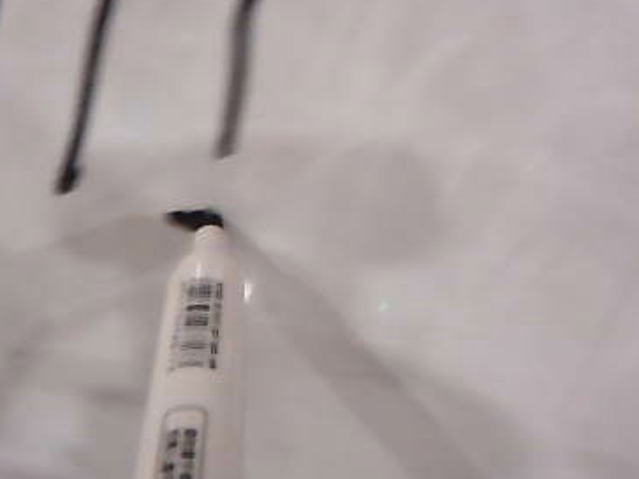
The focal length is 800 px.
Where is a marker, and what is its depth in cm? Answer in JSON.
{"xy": [189, 432], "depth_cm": 11.1}
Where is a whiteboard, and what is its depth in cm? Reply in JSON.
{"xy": [518, 185], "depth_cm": 15.8}
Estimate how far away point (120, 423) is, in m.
0.215
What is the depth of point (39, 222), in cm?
18.7
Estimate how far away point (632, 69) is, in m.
0.143
